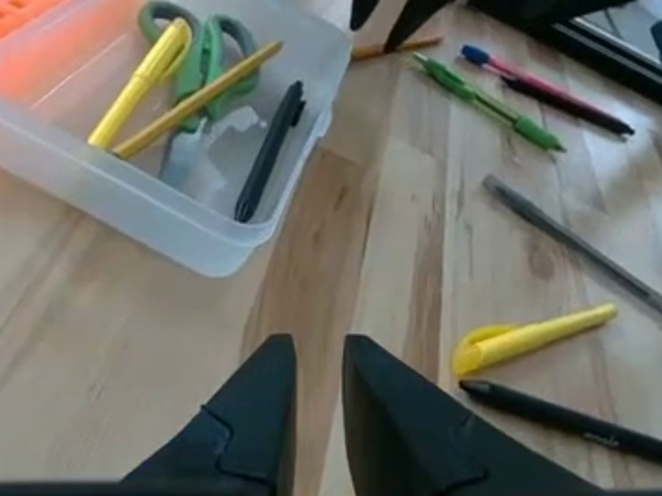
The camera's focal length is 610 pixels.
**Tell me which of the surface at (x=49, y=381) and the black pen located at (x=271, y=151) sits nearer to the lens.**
The surface at (x=49, y=381), I think.

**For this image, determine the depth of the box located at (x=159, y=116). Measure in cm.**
Maybe 29.9 centimetres.

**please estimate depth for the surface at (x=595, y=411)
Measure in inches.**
Close to 11.9 inches.

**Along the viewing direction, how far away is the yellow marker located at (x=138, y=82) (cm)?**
The yellow marker located at (x=138, y=82) sits about 29.0 centimetres away.

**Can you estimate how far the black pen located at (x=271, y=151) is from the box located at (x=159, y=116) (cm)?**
They're about 6.0 centimetres apart.

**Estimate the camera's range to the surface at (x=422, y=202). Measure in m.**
0.363 metres.

